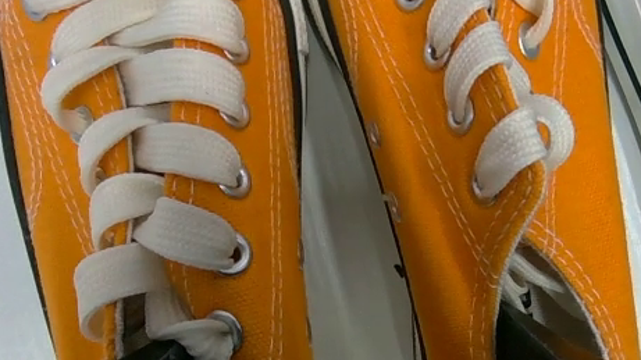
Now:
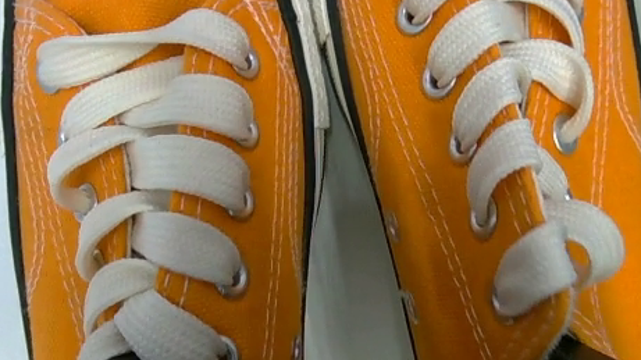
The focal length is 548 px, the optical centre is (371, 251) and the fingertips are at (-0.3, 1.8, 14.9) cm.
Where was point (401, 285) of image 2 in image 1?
[383, 189]
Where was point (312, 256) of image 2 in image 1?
[302, 169]
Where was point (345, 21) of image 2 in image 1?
out of view
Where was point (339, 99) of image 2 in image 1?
[317, 22]
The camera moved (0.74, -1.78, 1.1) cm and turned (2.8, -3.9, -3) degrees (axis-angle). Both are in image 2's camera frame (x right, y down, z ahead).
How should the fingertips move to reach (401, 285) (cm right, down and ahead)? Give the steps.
Match in image 1: (383, 189)
Lens distortion: small
With the camera's turn undone = (383, 189) rotated by (-2.8, 3.9, 3) degrees = (423, 217)
Disparity in y = 217 - 285 = -68 px
Pixels from centre = 217 - 251 = -34 px
Depth = (focal length · move down - pixels from centre · move ahead) / disparity = (548 · (-1.78) - (-34) · 1.1) / (-68) = (-975.44 - (-37.4)) / (-68) = -938.04 / (-68) = 13.8 cm
Right of the camera = (x - centre x) · depth / focal length = (401 - 371) · 13.8 / 548 = 0.8 cm
Down from the camera = (y - centre y) · depth / focal length = (285 - 251) · 13.8 / 548 = 0.9 cm
From the fingertips = (right, down, depth) - fingertips = (0.8, 0.9, 13.8) - (-0.3, 1.8, 14.9) = (1.1, -0.9, -1.1) cm
Is that point where the fingertips would close? maybe
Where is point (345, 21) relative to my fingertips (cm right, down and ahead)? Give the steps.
Match in image 1: out of view, so can't triangulate
Estimated depth ≈ 13.3 cm
Right of the camera = (x - centre x) · depth / focal length = (345 - 371) · 13.3 / 548 = -0.6 cm
Down from the camera = (y - centre y) · depth / focal length = (21 - 251) · 13.3 / 548 = -5.6 cm
From the fingertips = (right, down, depth) - fingertips = (-0.6, -5.6, 13.3) - (-0.3, 1.8, 14.9) = (-0.3, -7.4, -1.6) cm
Is that point where the fingertips would close? no
